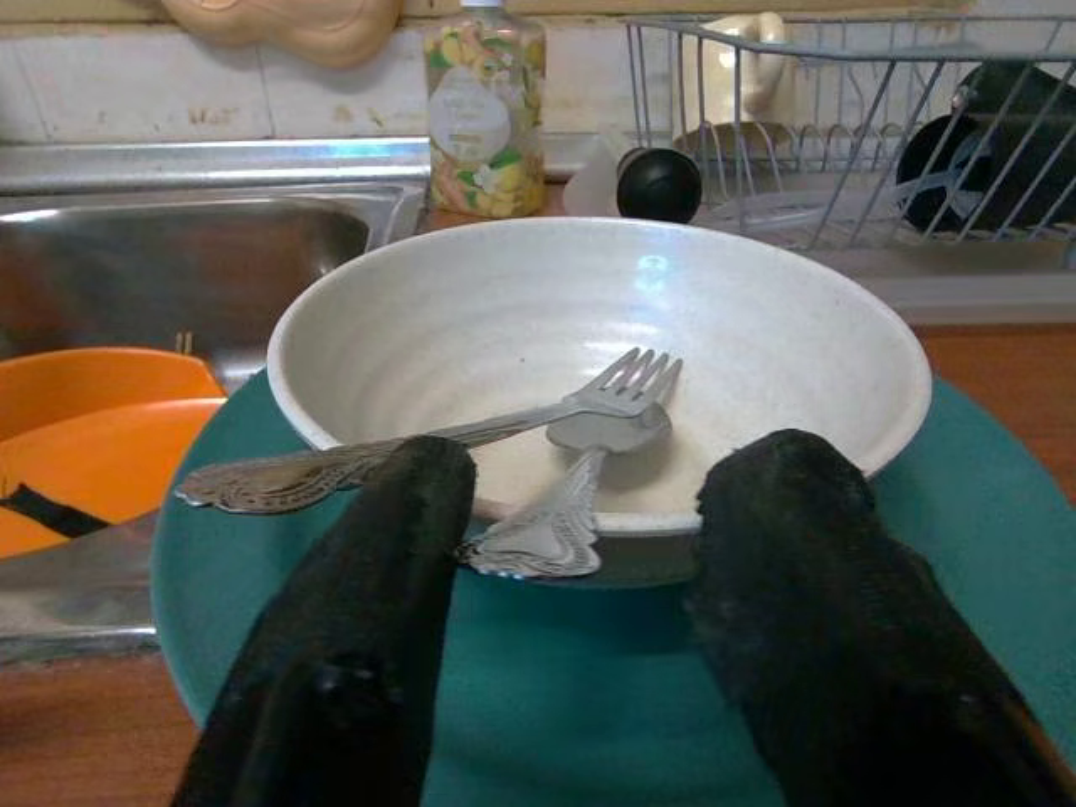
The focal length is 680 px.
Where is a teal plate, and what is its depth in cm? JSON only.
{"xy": [577, 698], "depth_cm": 15.3}
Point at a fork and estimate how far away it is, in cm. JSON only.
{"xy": [286, 483], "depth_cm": 10.8}
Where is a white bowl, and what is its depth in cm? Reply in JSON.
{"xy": [479, 320], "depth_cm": 24.0}
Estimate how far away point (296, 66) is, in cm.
55.3
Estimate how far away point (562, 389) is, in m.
0.239
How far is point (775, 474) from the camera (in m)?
0.083
